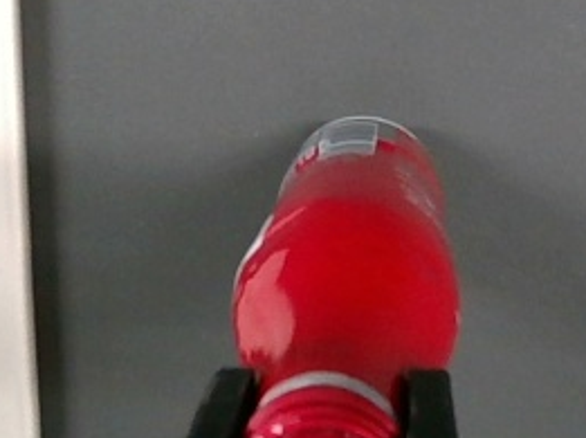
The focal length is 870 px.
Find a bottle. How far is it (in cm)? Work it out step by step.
Pixel: (346, 286)
Edge pixels: (240, 358), (440, 366)
Apparent size = sqrt((440 - 240)^2 + (366 - 358)^2) = 200 px
Actual size: about 4.0 cm
Depth = focal length * actual size / apparent size = 870 * 4.0 / 200 = 17.4 cm
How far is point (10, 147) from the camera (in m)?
0.336
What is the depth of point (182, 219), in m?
0.340
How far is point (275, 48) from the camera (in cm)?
32.9
